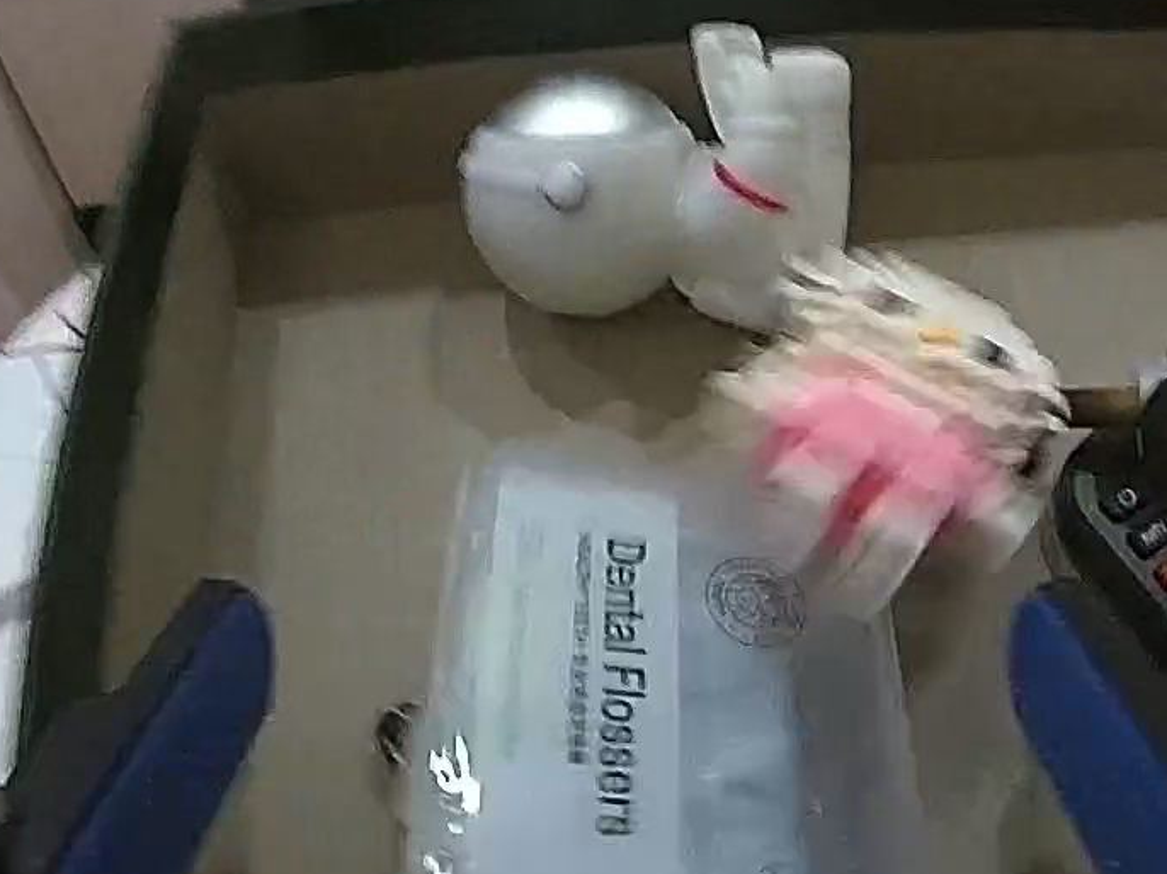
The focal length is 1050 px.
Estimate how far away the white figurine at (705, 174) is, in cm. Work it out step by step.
Real size ≈ 6.5 cm
Opposite edges: (463, 151), (850, 188)
Size in pixels = √((850 - 463)² + (188 - 151)²) = 389 px
Depth = focal length · real size / size in pixels = 1050 · 6.5 / 389 = 17.5 cm
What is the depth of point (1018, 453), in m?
0.148
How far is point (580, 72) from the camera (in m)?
0.196
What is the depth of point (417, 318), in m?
0.203
